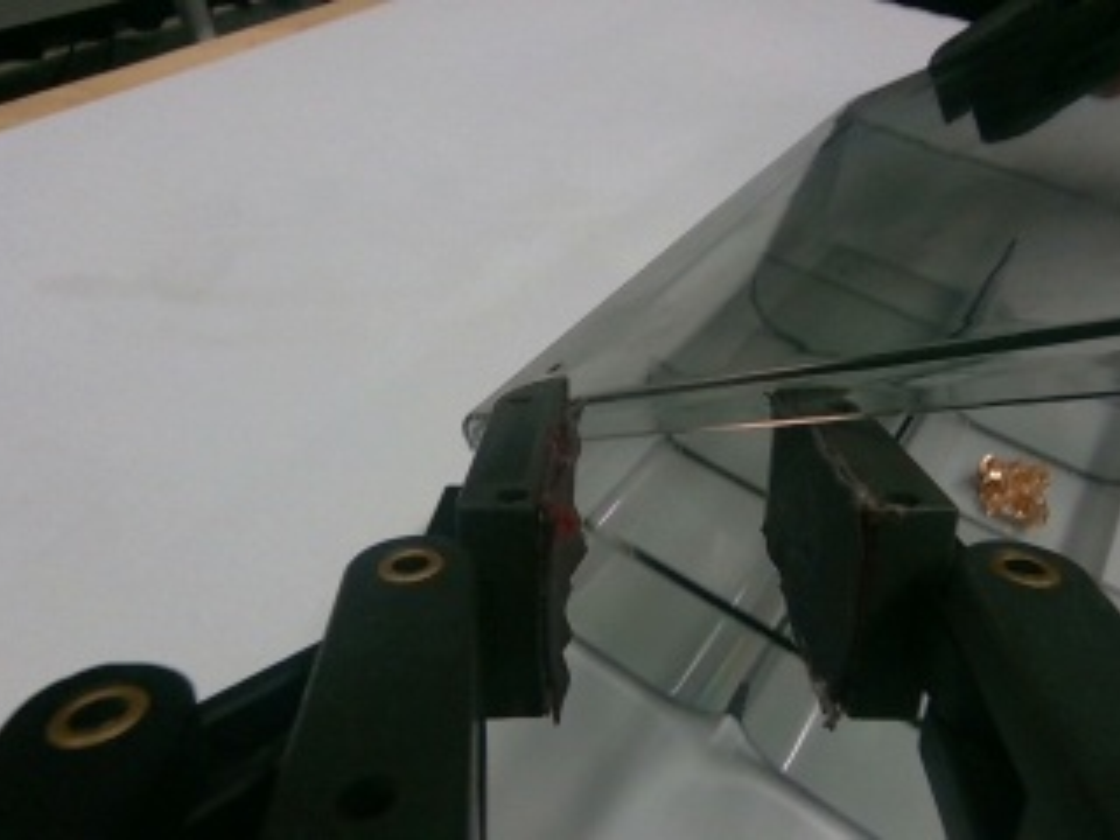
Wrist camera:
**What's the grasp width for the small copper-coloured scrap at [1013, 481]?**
Around 0.7 in.

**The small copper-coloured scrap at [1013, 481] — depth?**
Around 7.6 in.

